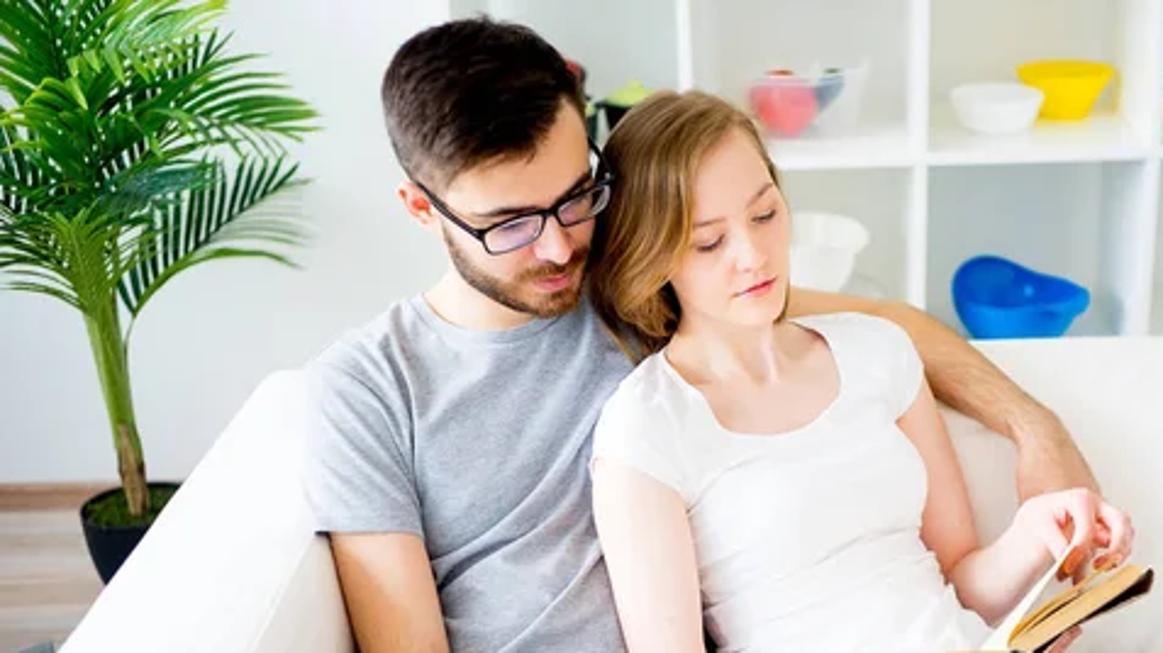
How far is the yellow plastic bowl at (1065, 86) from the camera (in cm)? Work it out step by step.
Opposite edges: (1016, 73), (1115, 73)
True span ≈ 19.0 cm
Apparent span = 1115 - 1016 = 99 px
Focal length ≈ 1590 px
Depth = focal length · true span / apparent span = 1590 · 19.0 / 99 = 305.2 cm
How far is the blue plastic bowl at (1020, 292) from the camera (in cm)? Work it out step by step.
Opposite edges: (951, 298), (1091, 298)
True span ≈ 27.1 cm
Apparent span = 1091 - 951 = 140 px
Depth = focal length · true span / apparent span = 1590 · 27.1 / 140 = 307.8 cm
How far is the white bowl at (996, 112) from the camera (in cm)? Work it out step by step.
Opposite edges: (950, 101), (1043, 101)
True span ≈ 17.2 cm
Apparent span = 1043 - 950 = 93 px
Depth = focal length · true span / apparent span = 1590 · 17.2 / 93 = 294.1 cm
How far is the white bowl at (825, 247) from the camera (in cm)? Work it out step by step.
Opposite edges: (830, 213), (830, 292)
True span ≈ 14.8 cm
Apparent span = 292 - 213 = 79 px
Depth = focal length · true span / apparent span = 1590 · 14.8 / 79 = 297.9 cm
